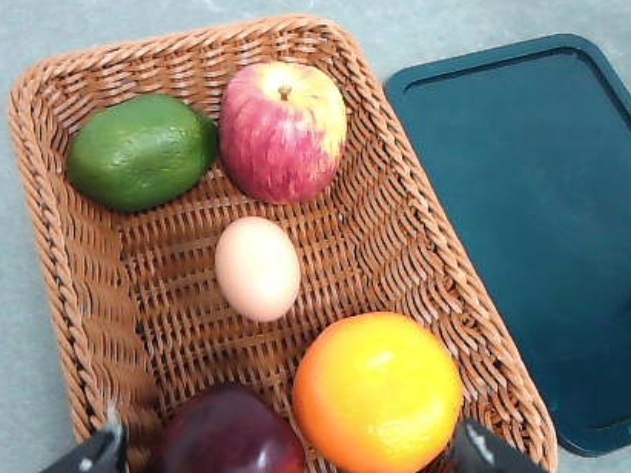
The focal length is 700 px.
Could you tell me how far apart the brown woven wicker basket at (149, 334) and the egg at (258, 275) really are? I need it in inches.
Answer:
2.7 inches
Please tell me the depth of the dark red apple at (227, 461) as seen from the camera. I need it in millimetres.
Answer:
284 millimetres
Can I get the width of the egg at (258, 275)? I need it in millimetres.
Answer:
43 millimetres
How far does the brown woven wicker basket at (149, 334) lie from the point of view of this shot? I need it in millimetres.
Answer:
369 millimetres
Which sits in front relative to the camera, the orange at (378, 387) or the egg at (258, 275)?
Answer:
the orange
